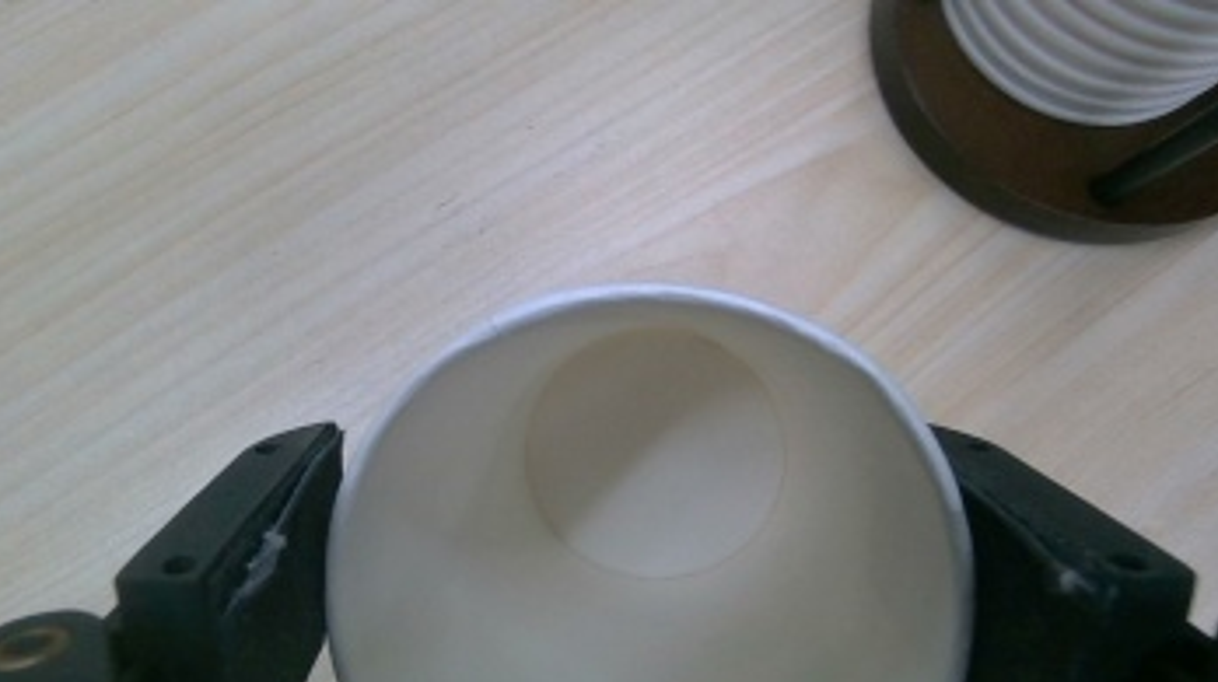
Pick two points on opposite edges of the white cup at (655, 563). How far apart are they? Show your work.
True span: about 6.4 cm
Edges: (330, 563), (967, 563)
Span in the image = 967 - 330 = 637 px
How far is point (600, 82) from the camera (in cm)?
18.6
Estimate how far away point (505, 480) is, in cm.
12.0
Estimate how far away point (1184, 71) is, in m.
0.15
